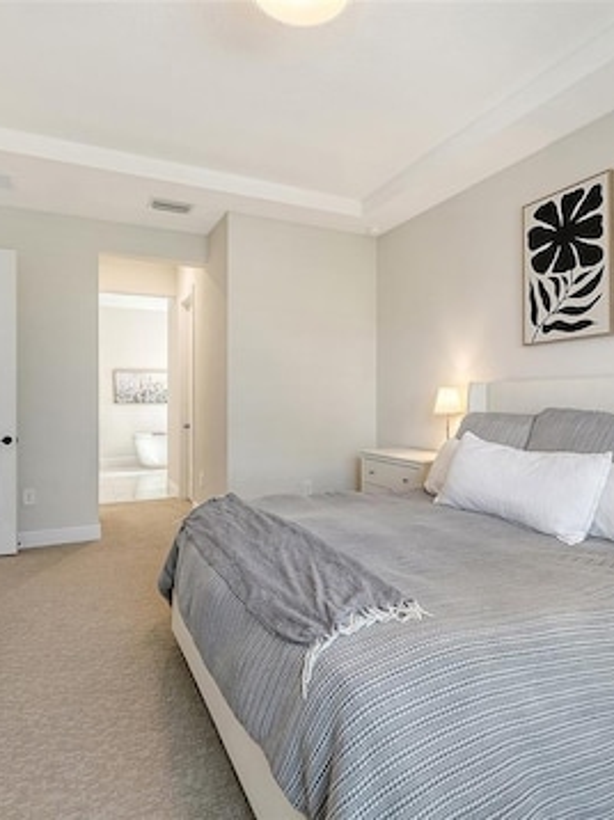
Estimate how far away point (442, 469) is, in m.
3.08
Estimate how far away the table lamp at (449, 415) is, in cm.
380.9
